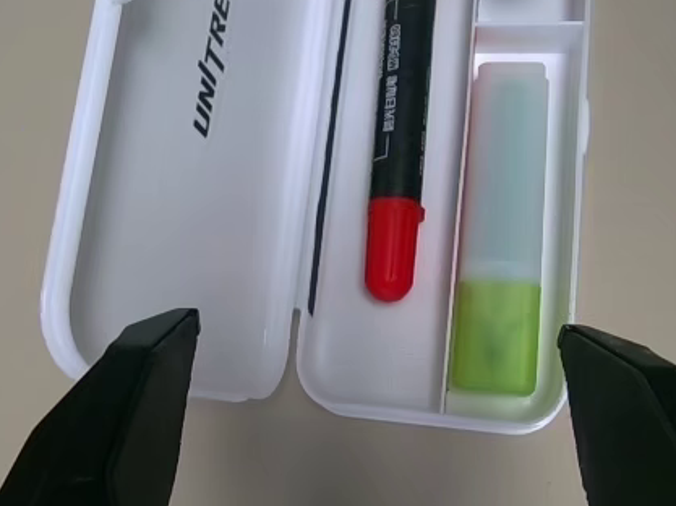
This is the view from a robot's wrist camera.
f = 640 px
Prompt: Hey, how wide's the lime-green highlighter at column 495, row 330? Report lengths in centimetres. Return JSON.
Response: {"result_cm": 2.6}

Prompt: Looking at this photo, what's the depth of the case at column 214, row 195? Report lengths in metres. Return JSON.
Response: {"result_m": 0.189}

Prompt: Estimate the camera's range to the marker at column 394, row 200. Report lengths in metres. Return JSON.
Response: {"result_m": 0.211}

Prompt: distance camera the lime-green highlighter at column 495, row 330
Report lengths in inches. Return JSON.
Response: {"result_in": 7.8}

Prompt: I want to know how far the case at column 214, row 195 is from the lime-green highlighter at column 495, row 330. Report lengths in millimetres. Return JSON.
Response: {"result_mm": 95}

